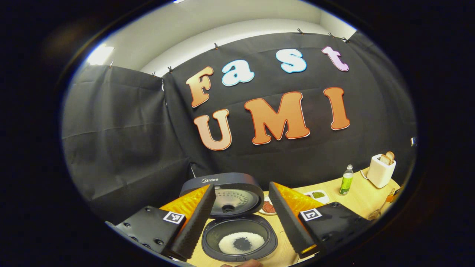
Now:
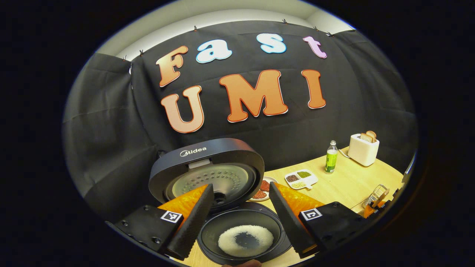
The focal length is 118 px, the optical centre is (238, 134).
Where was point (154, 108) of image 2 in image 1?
[187, 125]
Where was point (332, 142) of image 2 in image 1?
[349, 166]
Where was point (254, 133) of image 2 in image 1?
[277, 154]
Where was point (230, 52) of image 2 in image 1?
[252, 74]
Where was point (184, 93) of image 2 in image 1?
[213, 115]
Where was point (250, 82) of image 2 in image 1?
[273, 106]
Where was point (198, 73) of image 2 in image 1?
[225, 97]
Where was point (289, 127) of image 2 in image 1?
[310, 149]
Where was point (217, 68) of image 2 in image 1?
[242, 92]
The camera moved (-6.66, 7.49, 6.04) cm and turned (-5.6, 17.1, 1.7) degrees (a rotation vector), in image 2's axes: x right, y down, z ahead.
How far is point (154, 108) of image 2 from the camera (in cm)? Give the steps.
Match in image 1: (187, 125)
Lens distortion: too large to triangulate
Depth ≈ 72.2 cm
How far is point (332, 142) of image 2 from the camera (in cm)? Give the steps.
Match in image 1: (349, 166)
Lens distortion: too large to triangulate
Depth ≈ 44.9 cm
